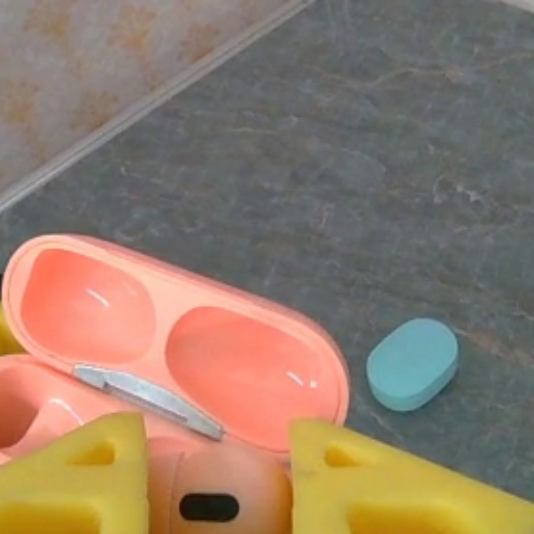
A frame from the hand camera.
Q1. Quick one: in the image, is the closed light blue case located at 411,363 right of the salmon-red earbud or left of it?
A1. Right

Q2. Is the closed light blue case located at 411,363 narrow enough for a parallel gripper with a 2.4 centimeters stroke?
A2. No

